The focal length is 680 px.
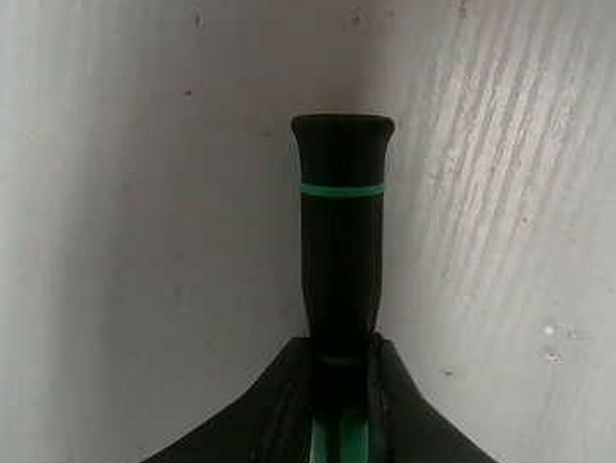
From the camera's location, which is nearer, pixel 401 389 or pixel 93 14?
pixel 401 389

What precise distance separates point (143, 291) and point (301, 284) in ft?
0.112

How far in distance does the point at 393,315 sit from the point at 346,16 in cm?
6.2

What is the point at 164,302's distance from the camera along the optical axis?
0.485 ft

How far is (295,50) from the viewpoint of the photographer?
13.5cm

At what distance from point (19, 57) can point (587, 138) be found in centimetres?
11.4

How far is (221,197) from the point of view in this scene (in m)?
0.142

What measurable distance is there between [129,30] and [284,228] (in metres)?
0.049

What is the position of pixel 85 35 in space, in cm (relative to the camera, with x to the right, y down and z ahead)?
(-4.3, -3.8, 13.8)

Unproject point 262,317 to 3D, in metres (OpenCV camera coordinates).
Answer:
(-0.010, 0.019, 0.147)

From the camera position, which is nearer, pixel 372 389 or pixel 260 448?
pixel 260 448

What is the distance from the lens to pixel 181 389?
152 millimetres

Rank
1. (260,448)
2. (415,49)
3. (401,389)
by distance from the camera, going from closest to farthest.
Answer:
(260,448) → (401,389) → (415,49)

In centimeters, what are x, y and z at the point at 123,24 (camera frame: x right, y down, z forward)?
(-3.6, -4.0, 13.7)

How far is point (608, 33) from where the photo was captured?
0.129 meters

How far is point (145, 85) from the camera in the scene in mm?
139

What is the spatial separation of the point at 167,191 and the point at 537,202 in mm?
76

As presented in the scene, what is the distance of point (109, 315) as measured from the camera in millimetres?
150

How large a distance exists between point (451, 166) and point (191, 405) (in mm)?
78

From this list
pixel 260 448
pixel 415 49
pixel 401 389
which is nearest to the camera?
pixel 260 448

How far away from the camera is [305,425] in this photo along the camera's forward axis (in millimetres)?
119

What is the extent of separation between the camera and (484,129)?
13.4 centimetres

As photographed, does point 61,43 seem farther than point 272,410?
Yes
